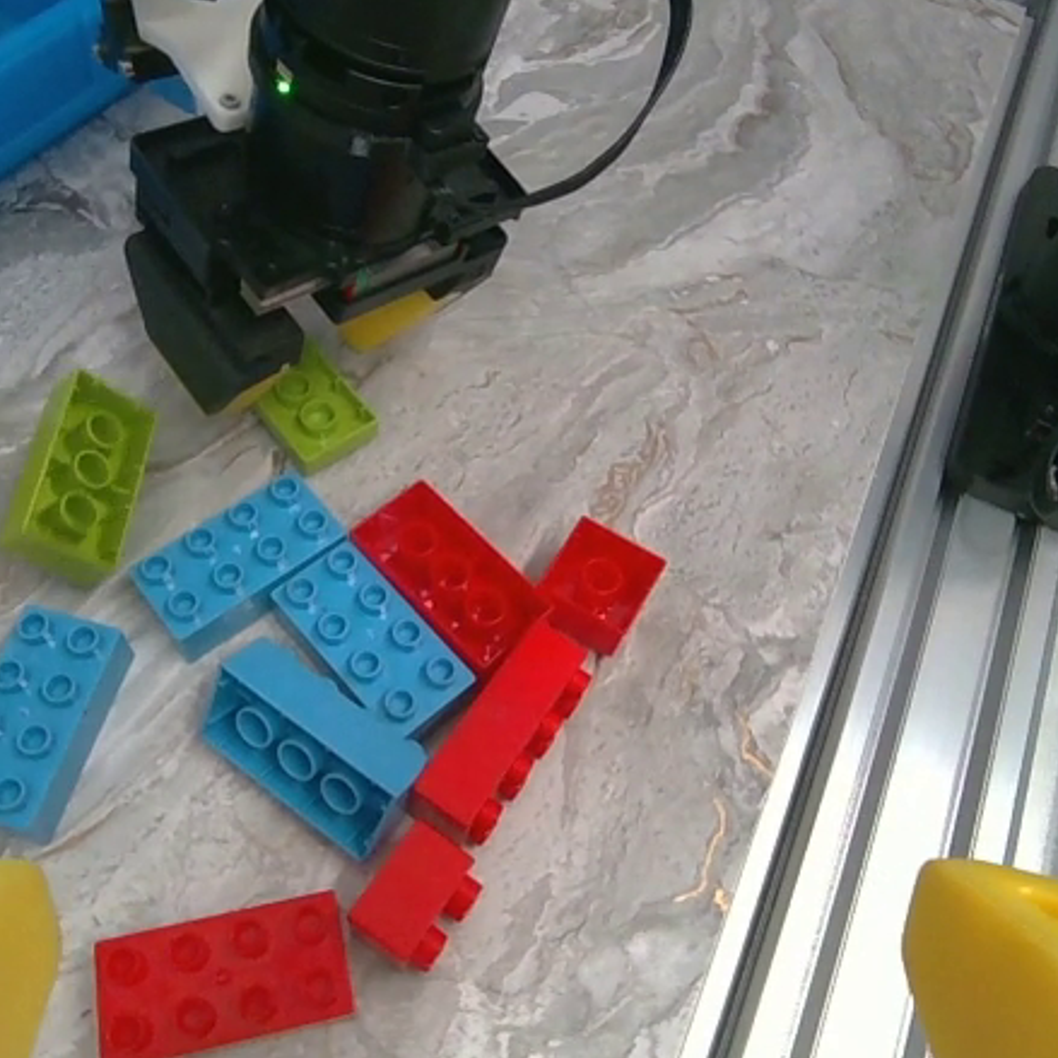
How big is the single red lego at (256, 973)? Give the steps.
Actual size ≈ 6.4 cm
Edge pixels: (97, 1009), (347, 954)
Apparent size = √((347 − 97)² + (1009 − 954)²) = 256 px
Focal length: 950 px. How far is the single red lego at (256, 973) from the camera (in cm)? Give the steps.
Depth = focal length × actual size / apparent size = 950 × 6.4 / 256 = 23.8 cm
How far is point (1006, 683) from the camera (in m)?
0.322
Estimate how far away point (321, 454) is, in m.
0.334
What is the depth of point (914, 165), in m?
0.449
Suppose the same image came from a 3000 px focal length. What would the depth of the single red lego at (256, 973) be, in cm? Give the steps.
Depth = focal length × actual size / apparent size = 3000 × 6.4 / 256 = 75.0 cm
